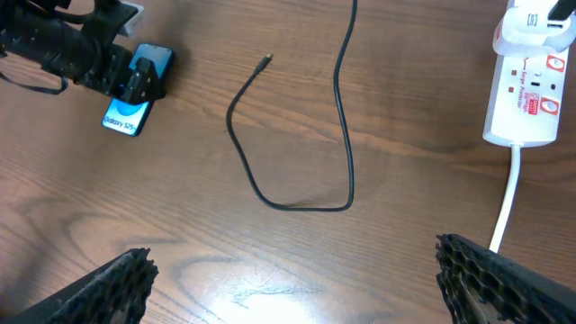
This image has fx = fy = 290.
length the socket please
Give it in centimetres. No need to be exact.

10

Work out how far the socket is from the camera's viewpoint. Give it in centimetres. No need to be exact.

33

